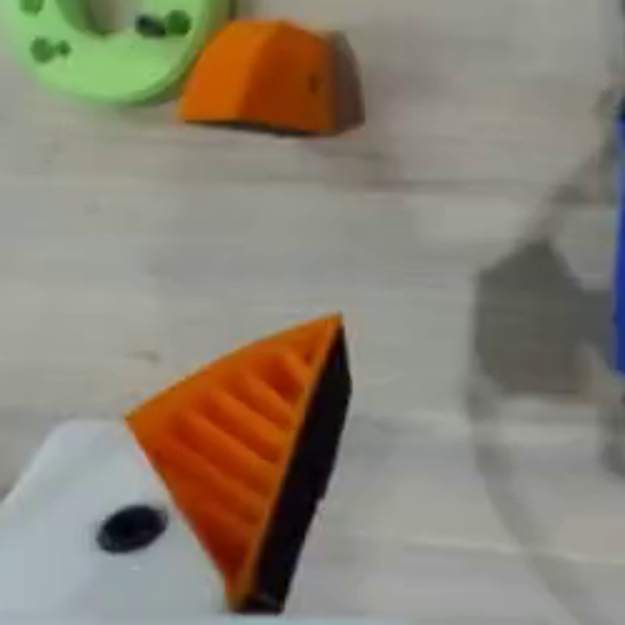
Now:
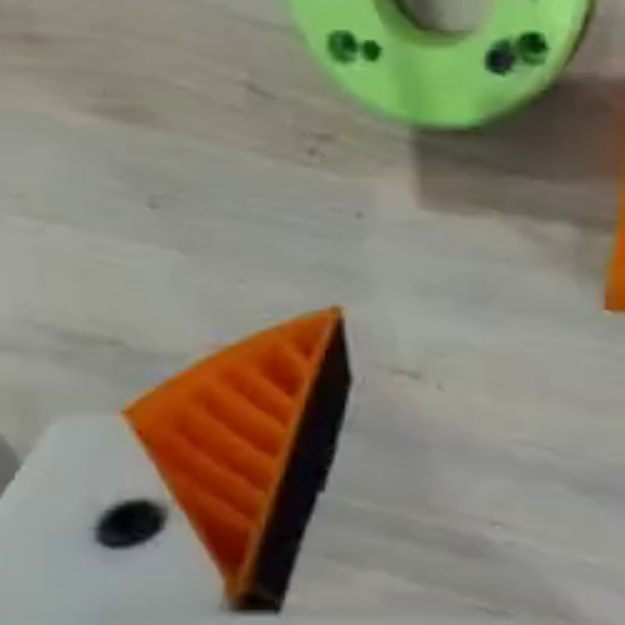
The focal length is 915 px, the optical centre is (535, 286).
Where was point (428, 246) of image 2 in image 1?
[147, 226]
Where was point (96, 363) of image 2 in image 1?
out of view
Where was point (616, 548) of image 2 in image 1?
[362, 509]
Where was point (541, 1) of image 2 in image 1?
out of view
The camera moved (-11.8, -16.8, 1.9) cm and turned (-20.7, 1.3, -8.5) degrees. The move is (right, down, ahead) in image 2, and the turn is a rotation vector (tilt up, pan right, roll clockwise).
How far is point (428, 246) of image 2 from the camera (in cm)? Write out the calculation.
Same point in image 1: (147, 226)
Lens distortion: small
With the camera's turn undone = (147, 226) rotated by (20.7, -1.3, 8.5) degrees = (119, -200)
Disparity in y = -200 - 246 = -446 px
Pixels from centre = -200 - 286 = -486 px
Depth = (focal length · move down - pixels from centre · move ahead) / disparity = (915 · (-16.8) - (-486) · 1.9) / (-446) = (-15372 - (-923.4)) / (-446) = -14448.6 / (-446) = 32.4 cm
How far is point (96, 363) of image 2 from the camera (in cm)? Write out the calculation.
Same point in image 1: out of view, so can't triangulate
Depth by eye ≈ 36.6 cm
